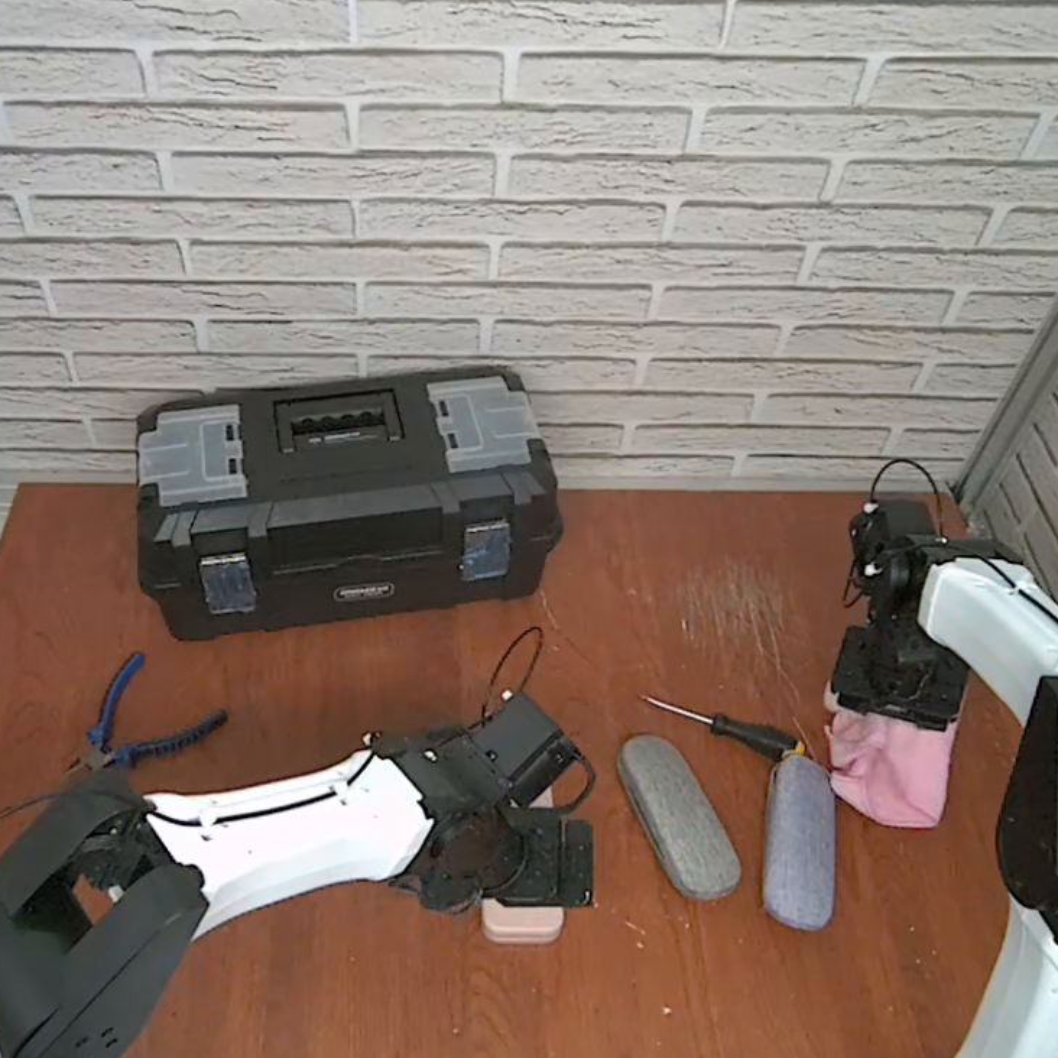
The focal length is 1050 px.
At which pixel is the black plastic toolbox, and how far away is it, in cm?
(337, 500), 97.4 cm
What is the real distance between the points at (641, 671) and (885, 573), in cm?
34.1
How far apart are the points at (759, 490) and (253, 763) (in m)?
0.669
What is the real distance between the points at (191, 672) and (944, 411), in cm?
88.5
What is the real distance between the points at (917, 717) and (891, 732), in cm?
4.2
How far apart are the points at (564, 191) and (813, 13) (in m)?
0.247
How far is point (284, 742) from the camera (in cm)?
102.2
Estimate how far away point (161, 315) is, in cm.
110.0
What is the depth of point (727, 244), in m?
1.036
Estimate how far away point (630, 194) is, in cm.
98.9
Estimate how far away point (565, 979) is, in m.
0.874
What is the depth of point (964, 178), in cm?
97.6
